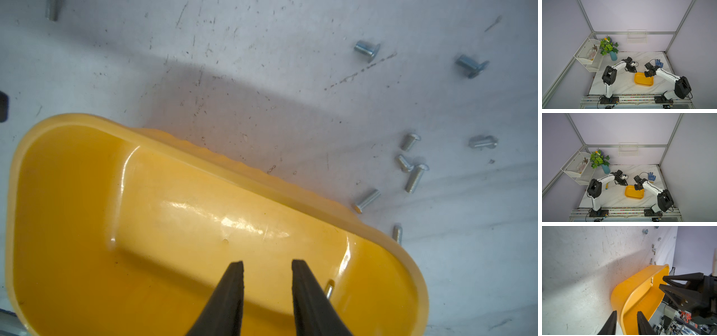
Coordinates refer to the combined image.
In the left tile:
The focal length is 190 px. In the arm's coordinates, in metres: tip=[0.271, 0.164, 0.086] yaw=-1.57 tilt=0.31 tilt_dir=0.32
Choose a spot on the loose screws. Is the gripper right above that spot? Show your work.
Loose screws: pixel (412, 177)
Spot straight below the gripper: (275, 212)
Gap right in the picture ≈ 0.110 m
Gap up in the picture ≈ 0.032 m
Picture right, in the arm's axes = (cos(yaw), sin(yaw)) = (cos(-1.57), sin(-1.57)) = (0.001, -1.000)
Picture up, in the arm's axes = (-sin(yaw), cos(yaw)) = (1.000, 0.001)
Move = gap right · picture right + gap up · picture up = 0.110 · (0.001, -1.000) + 0.032 · (1.000, 0.001) = (0.032, -0.110) m
New position = tip + move = (0.271, 0.164) + (0.032, -0.110) = (0.303, 0.054) m
Length of the move = √(0.032² + (-0.110)²) = 0.115 m
Lined up (within 0.02 m)? 0.115 ≥ 0.02, so no
